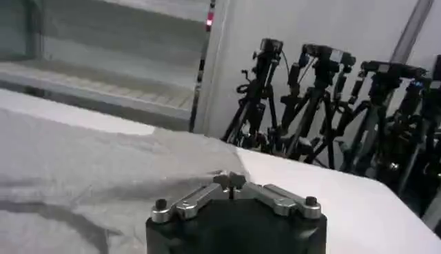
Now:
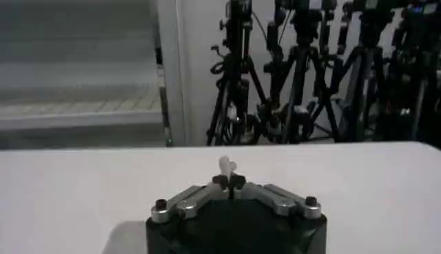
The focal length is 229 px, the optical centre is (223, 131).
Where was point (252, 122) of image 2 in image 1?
[260, 141]
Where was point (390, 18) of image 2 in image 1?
[397, 84]
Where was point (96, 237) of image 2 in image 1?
[146, 172]
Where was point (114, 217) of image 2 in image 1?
[156, 165]
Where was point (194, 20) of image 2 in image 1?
[233, 44]
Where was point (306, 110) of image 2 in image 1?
[309, 143]
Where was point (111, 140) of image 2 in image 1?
hidden
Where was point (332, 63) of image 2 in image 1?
[342, 109]
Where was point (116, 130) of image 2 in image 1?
[144, 118]
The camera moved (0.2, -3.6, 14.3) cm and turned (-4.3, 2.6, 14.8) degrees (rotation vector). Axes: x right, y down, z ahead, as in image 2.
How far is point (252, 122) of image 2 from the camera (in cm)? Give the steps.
Match in image 1: (260, 141)
Lens distortion: small
With the camera's turn undone = (260, 141) rotated by (4.3, -2.6, -14.8) degrees = (249, 116)
Parallax in y = 116 − 122 = -6 px, too small to triangulate
Depth by eye ≈ 85.4 cm
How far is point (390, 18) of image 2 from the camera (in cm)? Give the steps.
Match in image 1: (397, 84)
Lens distortion: small
With the camera's turn undone = (397, 84) rotated by (4.3, -2.6, -14.8) degrees = (366, 26)
Parallax in x = 366 − 390 = -24 px
Pixels from centre = 366 − 223 = 143 px
Depth = (focal length × move right − pixels from centre × move ahead) ÷ parallax = (229 × 0.2 − 143 × 14.3) ÷ (-24) = (45.8 − 2044.9) ÷ (-24) = -1999.1 ÷ (-24) = 83.3 cm
